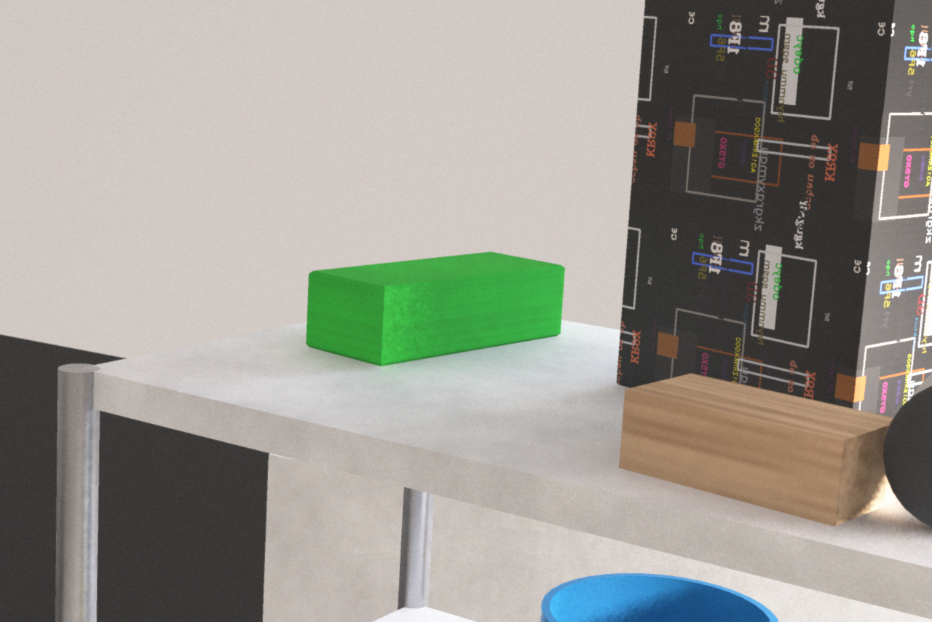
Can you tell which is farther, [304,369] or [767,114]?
[304,369]

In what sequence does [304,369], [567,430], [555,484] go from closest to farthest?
[555,484], [567,430], [304,369]

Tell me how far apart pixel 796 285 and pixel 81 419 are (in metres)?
0.26

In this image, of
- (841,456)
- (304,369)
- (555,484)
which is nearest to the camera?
(841,456)

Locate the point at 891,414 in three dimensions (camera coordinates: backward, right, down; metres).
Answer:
(-0.567, 0.147, 0.036)

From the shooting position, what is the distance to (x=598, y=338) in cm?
71.1

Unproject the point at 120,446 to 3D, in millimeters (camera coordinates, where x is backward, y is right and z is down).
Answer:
(-5253, -1104, 434)

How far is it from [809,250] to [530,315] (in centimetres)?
16.4

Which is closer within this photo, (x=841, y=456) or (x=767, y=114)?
(x=841, y=456)

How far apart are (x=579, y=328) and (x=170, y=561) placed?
3650mm

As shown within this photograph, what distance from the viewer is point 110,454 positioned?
5.16 meters

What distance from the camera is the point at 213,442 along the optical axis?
5365mm

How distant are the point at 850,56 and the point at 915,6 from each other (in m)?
0.03

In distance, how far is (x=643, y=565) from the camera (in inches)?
44.04

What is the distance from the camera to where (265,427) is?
55.4cm

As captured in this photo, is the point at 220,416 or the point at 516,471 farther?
the point at 220,416

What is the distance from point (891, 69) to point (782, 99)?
4.2cm

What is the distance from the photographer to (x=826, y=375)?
0.56 m

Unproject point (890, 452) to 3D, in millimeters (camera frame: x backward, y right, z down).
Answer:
(-458, 118, 40)

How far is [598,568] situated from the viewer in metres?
1.14

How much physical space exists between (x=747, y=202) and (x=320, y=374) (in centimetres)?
16.9

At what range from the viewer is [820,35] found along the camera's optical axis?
1.789ft

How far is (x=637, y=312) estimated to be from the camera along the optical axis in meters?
0.61
